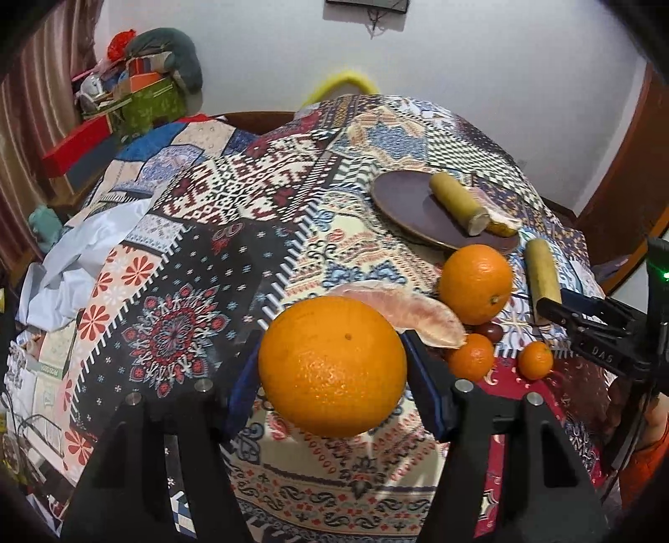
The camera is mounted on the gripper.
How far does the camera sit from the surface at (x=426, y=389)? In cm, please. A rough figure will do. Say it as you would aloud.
Eight centimetres
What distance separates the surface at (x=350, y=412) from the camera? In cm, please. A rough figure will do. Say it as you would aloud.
Eight centimetres
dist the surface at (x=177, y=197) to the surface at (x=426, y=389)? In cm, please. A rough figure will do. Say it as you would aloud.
Thirty-two centimetres
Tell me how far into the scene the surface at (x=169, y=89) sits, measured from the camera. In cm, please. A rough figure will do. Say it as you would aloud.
Ninety-five centimetres
